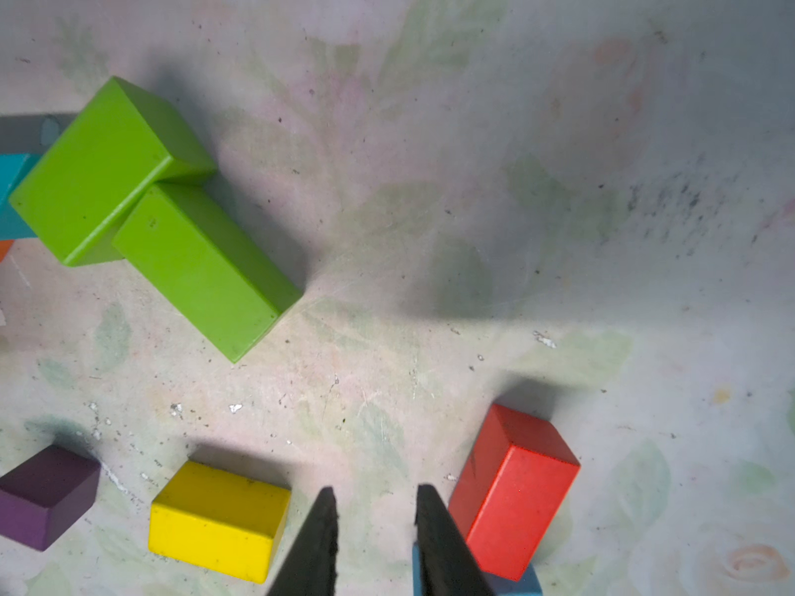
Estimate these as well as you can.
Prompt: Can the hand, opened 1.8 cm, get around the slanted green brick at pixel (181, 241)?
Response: no

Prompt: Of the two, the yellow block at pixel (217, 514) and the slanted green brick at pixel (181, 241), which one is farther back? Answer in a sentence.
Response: For the yellow block at pixel (217, 514) versus the slanted green brick at pixel (181, 241), the deeper object is the yellow block.

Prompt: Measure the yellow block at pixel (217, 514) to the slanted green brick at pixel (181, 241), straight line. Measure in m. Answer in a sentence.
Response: The distance separating the yellow block at pixel (217, 514) and the slanted green brick at pixel (181, 241) is roughly 0.119 m.

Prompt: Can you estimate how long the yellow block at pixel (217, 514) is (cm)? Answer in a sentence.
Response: The estimate for the length of the yellow block at pixel (217, 514) is 6.0 cm.

